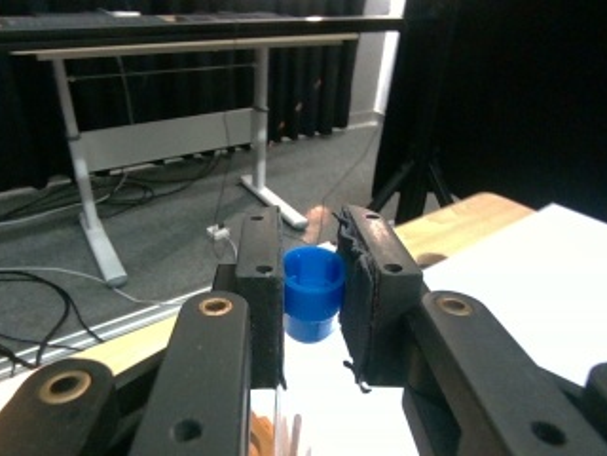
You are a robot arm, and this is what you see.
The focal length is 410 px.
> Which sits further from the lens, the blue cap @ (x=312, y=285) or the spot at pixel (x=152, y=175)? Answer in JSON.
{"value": "spot at pixel (x=152, y=175)"}
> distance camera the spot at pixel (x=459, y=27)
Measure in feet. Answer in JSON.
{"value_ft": 4.3}
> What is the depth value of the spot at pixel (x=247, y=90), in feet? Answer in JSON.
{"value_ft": 6.9}
